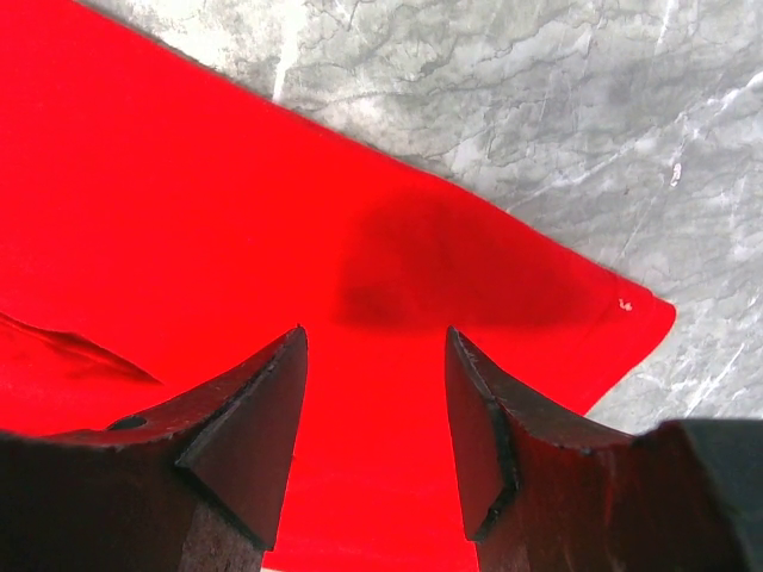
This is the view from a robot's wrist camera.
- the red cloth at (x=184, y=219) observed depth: 6 inches
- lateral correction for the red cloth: left
